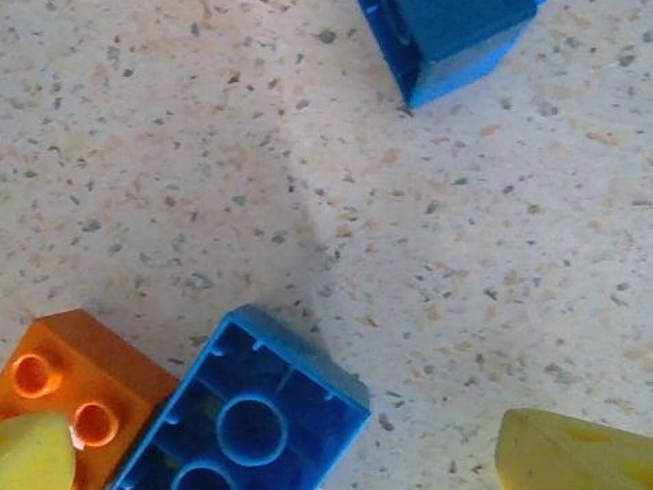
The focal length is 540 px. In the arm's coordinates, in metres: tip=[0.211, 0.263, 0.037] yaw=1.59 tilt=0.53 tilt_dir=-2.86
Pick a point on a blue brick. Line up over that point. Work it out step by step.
Blue brick: at (263, 414)
Going straight down, the gripper lands at: (289, 426)
Gap right in the picture: about -0.006 m
Gap up in the picture: about 0.001 m
Picture right, in the arm's axes = (cos(yaw), sin(yaw)) = (cos(1.59), sin(1.59)) = (-0.019, 1.000)
Picture up, in the arm's axes = (-sin(yaw), cos(yaw)) = (-1.000, -0.019)
Move = gap right * picture right + gap up * picture up = -0.006 * (-0.019, 1.000) + 0.001 * (-1.000, -0.019) = (-0.001, -0.006) m
Goal = tip + move = (0.211, 0.263) + (-0.001, -0.006) = (0.210, 0.257) m
Length of the move = sqrt((-0.001)^2 + (-0.006)^2) = 0.006 m
Lined up before moving (within 0.02 m)? 0.006 < 0.02, so yes
